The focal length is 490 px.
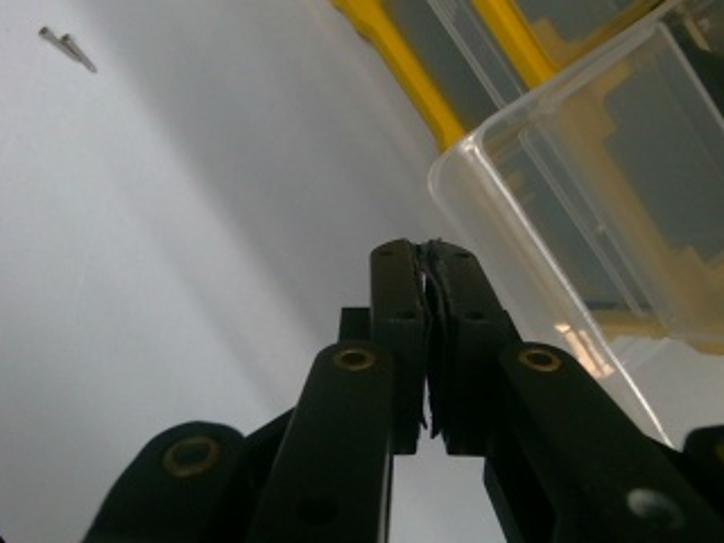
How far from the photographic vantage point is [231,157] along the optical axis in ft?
0.998

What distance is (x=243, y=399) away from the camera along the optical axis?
0.296m

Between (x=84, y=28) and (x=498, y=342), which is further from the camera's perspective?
(x=84, y=28)

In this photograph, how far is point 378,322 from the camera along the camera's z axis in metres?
0.080

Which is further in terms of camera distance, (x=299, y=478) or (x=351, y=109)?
(x=351, y=109)

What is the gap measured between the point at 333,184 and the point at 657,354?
257mm

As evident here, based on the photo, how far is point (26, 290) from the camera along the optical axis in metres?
0.280

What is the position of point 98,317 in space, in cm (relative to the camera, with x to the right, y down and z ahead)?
(-15.0, 2.7, 28.5)

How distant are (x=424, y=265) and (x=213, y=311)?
218 millimetres

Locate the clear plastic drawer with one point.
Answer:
(634, 213)

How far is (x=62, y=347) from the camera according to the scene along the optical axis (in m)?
0.281

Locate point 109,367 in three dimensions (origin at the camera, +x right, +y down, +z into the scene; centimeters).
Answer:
(-14.4, 5.5, 28.5)

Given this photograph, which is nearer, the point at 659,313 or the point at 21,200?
the point at 659,313

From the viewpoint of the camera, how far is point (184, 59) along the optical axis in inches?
11.93

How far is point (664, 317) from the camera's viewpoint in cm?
22.3

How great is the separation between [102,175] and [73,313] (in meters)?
0.081

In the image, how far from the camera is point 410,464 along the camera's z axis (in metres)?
0.309

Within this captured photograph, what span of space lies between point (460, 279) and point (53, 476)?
0.940 feet
